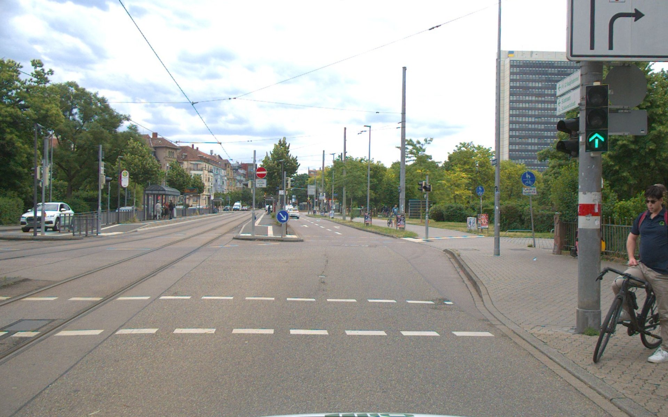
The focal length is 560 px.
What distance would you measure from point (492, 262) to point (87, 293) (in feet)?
36.0

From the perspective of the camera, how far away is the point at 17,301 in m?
9.17

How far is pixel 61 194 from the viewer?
70.7 metres

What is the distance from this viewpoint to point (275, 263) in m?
16.2

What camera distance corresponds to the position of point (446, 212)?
2598 inches

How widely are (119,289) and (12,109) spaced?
38.3 meters

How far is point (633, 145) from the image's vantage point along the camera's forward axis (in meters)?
34.5

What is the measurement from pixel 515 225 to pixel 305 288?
104ft

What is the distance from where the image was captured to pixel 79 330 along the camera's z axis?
701 cm

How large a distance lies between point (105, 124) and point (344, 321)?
59.2m

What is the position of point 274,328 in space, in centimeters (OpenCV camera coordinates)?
(-84, 153, 729)

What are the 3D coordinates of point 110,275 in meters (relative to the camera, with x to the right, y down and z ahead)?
(-5.12, 1.50, 12.55)

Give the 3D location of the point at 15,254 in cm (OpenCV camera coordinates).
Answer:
(-1008, 146, 1746)

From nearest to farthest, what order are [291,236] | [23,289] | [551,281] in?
[23,289] → [551,281] → [291,236]

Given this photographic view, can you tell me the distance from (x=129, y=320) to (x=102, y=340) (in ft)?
3.59

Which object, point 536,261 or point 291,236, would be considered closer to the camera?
point 536,261

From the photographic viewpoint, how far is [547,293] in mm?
10503

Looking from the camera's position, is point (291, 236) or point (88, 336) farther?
point (291, 236)

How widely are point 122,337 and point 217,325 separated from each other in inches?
45.8

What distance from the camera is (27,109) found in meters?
44.0

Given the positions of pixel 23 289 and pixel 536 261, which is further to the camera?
pixel 536 261

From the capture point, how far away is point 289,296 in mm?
10013

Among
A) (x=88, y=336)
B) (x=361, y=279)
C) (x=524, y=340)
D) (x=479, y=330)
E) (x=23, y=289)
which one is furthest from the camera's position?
(x=361, y=279)
